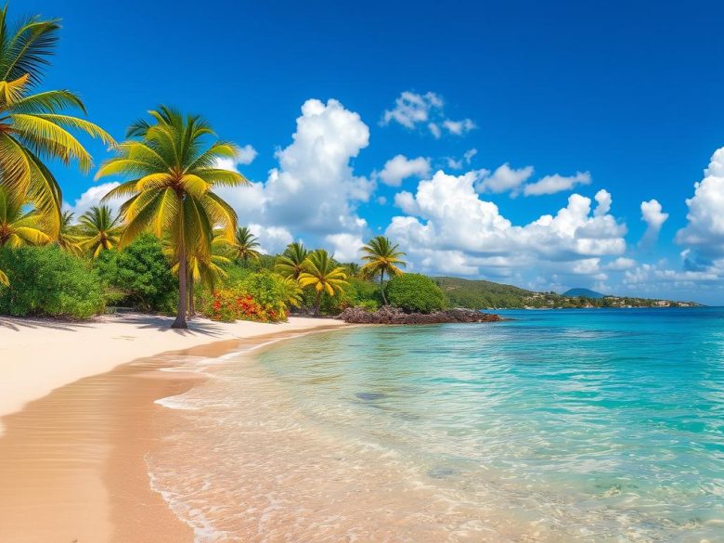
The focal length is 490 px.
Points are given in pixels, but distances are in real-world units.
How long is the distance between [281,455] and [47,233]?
25.2m

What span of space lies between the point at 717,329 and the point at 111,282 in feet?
155

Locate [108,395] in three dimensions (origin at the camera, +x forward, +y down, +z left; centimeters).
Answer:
(901, 228, 464)

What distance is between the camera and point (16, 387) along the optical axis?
9.14 metres

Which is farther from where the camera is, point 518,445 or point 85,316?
point 85,316

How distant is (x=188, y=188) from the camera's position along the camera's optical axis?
24.7 meters

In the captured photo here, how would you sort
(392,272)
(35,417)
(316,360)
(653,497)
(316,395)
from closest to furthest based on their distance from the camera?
(653,497)
(35,417)
(316,395)
(316,360)
(392,272)

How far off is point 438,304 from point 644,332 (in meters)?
28.5

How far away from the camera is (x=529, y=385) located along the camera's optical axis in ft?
37.2

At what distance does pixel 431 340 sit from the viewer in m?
28.7

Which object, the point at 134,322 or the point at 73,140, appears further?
the point at 134,322

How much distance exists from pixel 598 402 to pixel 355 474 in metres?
6.30

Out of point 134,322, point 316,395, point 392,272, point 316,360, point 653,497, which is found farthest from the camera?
point 392,272

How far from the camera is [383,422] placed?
24.6ft

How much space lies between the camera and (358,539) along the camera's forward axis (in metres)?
3.61

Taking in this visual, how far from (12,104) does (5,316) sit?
10.00 m

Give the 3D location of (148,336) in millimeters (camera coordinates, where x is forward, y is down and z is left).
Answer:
(22198, 2939, 9647)

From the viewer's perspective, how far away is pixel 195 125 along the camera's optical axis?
25.8m

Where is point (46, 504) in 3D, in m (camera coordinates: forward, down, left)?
(3.92, 1.85, 2.50)

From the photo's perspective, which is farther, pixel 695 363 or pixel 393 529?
pixel 695 363

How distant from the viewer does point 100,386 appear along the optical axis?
32.9 feet

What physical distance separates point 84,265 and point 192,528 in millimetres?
25630

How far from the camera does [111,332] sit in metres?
21.8
